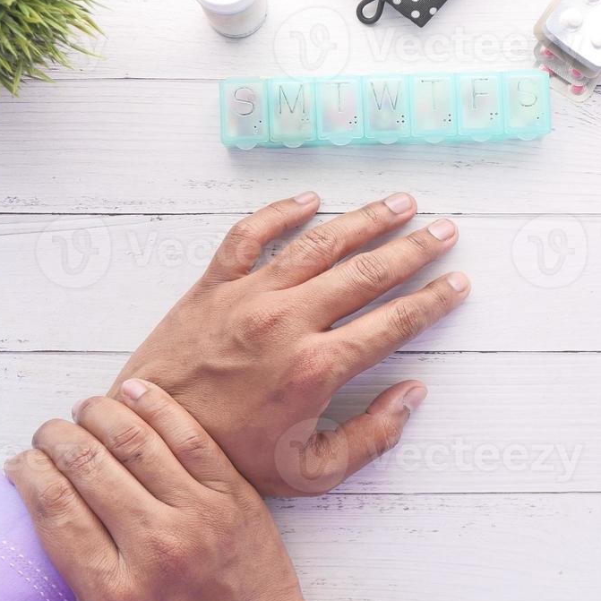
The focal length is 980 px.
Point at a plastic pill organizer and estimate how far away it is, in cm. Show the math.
Pixel: (385, 108)
Edges: (222, 114), (548, 103)
Size in the image = √((548 - 222)² + (114 - 103)²) = 326 px
Actual size ≈ 17.2 cm
Distance from the camera = focal length × actual size / size in the image = 980 × 17.2 / 326 = 51.7 cm
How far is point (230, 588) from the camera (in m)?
0.476
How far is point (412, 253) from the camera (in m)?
0.505
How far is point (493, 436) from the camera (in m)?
0.525
